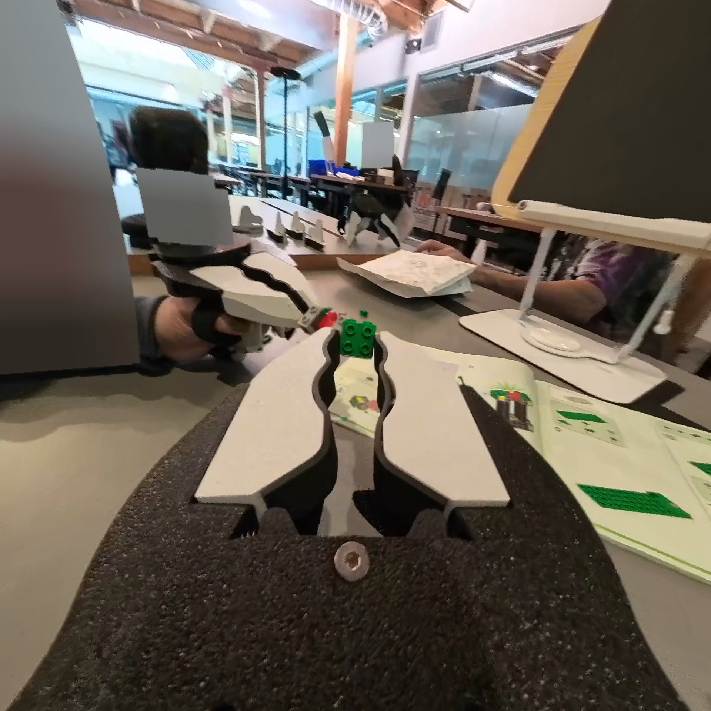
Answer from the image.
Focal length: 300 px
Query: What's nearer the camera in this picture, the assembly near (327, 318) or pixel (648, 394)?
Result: the assembly near (327, 318)
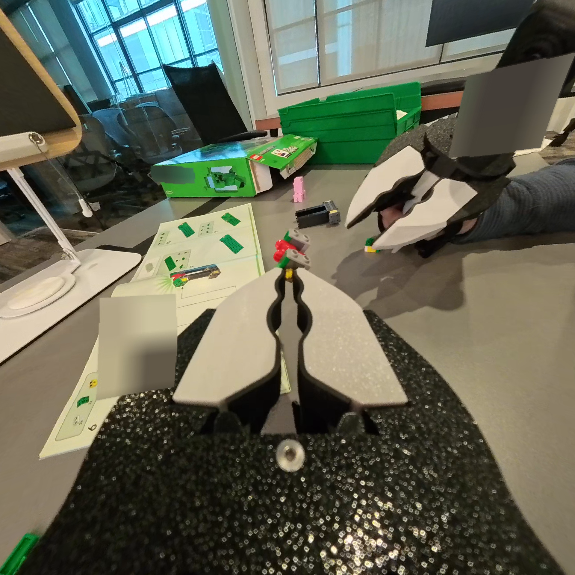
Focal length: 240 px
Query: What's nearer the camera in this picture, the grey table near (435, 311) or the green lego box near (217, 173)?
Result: the grey table
